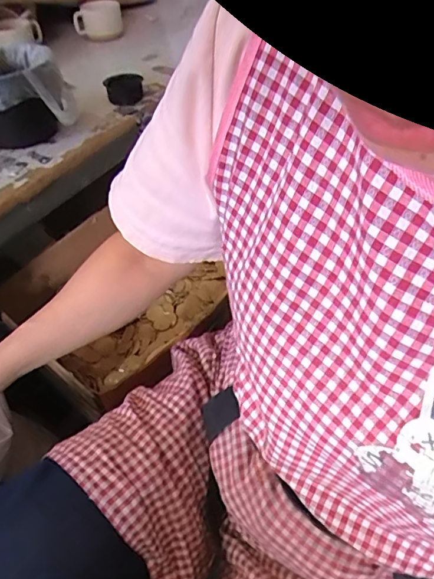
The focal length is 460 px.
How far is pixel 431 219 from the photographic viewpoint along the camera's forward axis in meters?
0.200

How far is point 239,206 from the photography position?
0.966 ft

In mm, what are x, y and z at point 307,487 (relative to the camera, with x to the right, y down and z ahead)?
(65, 143, 334)

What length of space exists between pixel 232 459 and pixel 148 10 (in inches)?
46.12

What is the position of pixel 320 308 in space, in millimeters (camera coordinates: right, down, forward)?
(57, 11, 259)

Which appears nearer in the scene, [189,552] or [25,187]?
[189,552]

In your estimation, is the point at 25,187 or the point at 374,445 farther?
the point at 25,187

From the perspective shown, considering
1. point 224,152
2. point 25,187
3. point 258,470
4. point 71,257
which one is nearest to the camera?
point 224,152

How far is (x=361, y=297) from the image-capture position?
235 millimetres

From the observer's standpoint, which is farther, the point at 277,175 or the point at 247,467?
the point at 247,467

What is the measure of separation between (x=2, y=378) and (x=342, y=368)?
38.9 cm

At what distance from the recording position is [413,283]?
0.704ft

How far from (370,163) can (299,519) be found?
0.274 metres

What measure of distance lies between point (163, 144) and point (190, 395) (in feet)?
0.816

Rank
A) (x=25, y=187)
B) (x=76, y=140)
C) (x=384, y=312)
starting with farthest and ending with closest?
(x=76, y=140), (x=25, y=187), (x=384, y=312)

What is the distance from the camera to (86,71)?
107.1cm

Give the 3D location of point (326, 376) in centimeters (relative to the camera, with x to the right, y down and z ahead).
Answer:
(6.2, 4.9, 26.4)

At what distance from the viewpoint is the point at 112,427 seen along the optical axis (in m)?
0.441

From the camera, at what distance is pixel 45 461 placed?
1.350 feet

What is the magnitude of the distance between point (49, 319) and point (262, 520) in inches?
11.81

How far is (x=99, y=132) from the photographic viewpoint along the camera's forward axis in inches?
29.36

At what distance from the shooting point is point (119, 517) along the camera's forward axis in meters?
0.382

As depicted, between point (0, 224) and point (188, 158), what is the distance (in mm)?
369
